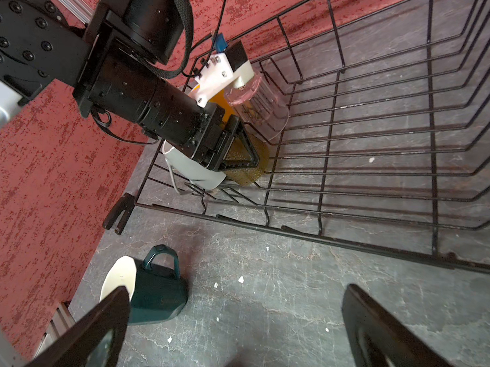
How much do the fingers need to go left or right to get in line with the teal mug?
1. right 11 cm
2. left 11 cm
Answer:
2
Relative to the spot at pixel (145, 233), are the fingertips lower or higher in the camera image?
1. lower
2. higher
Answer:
1
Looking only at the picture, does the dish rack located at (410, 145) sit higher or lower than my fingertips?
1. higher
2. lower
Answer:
1
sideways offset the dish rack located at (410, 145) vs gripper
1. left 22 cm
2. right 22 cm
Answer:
2
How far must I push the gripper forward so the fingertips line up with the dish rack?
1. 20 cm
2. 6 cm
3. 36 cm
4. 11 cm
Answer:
1
